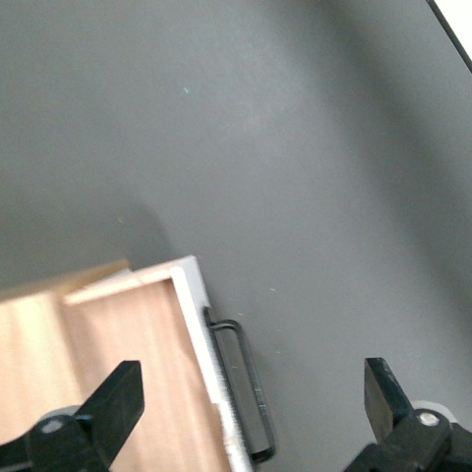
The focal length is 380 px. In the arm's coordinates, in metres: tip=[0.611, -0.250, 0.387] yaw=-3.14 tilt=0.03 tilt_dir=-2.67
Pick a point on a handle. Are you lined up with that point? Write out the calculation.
Handle: pixel (266, 454)
Spot straight below the gripper: (264, 263)
Offset right in the image ≈ 0.001 m
Offset up in the image ≈ -0.196 m
Image right, in the arm's axes = (cos(yaw), sin(yaw)) = (cos(-3.14), sin(-3.14)) = (-1.000, -0.002)
Image up, in the arm's axes = (-sin(yaw), cos(yaw)) = (0.002, -1.000)
Move = offset right × image right + offset up × image up = 0.001 × (-1.000, -0.002) + (-0.196) × (0.002, -1.000) = (-0.001, 0.196) m
Goal = tip + move = (0.611, -0.250) + (-0.001, 0.196) = (0.610, -0.054) m
Length of the move = √((-0.001)² + 0.196²) = 0.196 m
Lined up (within 0.02 m)? 0.196 ≥ 0.02, so no
